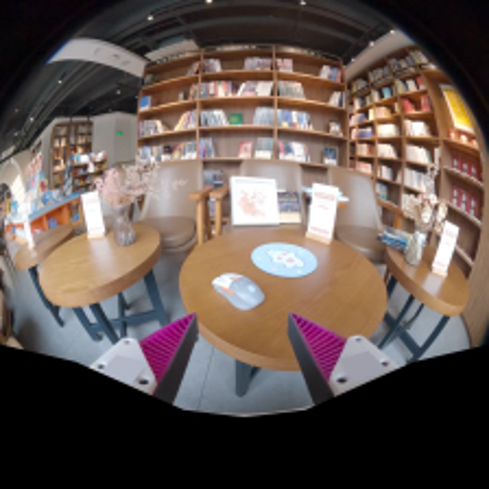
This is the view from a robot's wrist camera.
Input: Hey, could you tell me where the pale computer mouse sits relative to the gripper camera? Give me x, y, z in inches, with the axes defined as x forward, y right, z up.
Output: 15.4, -0.5, -3.7
